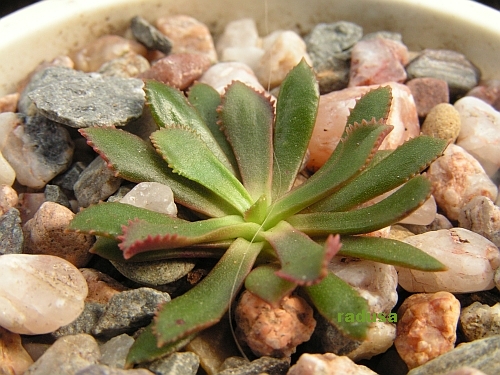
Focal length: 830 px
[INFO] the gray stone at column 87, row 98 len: 17 millimetres
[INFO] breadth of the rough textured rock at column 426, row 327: 8 millimetres
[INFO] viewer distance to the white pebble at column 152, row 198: 110 millimetres
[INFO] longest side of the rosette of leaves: 47 millimetres
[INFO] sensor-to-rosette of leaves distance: 110 millimetres
